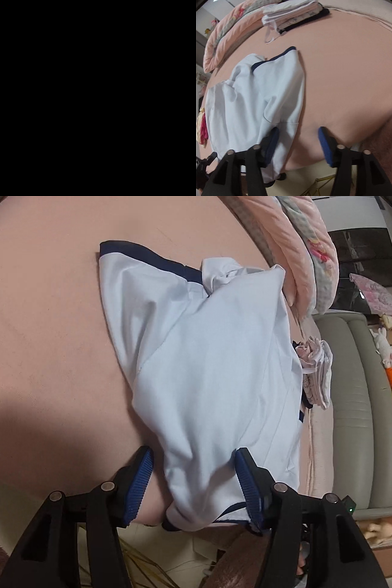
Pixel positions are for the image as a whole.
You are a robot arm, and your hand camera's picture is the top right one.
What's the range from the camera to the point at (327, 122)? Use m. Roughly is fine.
0.11m
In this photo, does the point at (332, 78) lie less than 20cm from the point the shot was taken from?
yes
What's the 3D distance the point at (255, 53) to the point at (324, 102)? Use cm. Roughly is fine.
31cm
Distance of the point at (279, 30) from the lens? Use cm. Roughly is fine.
26cm
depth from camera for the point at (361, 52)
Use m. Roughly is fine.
0.12m
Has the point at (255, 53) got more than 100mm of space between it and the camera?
yes
